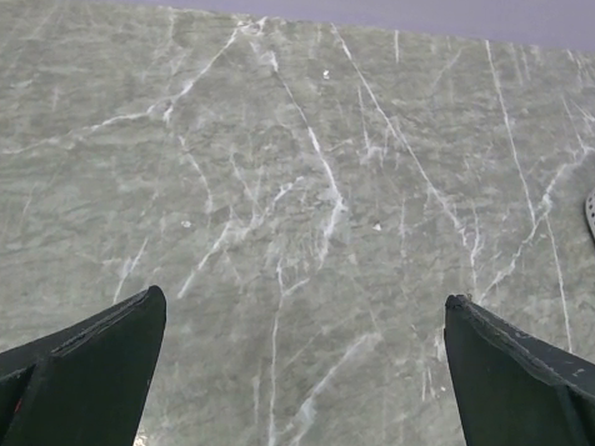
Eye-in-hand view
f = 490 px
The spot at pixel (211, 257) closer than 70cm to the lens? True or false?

True.

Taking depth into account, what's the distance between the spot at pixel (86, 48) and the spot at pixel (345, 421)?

41.6cm.

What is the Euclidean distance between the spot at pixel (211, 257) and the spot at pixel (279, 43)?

28.7cm.

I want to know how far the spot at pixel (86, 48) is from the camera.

48.4cm.

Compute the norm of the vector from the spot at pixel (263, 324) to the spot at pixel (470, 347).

28.0cm.

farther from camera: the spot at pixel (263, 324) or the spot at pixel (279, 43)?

The spot at pixel (279, 43).

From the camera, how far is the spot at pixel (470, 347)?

12.0cm.

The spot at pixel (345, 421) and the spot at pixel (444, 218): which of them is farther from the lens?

The spot at pixel (444, 218).

